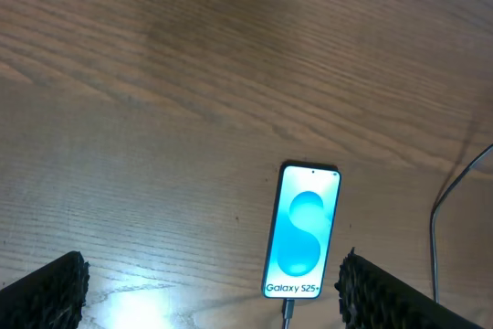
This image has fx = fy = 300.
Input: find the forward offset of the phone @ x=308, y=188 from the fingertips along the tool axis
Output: 8.6 in
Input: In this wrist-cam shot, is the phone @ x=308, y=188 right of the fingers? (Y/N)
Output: Y
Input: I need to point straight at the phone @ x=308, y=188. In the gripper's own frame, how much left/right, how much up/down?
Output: 4.1 in to the right, then 3.9 in down
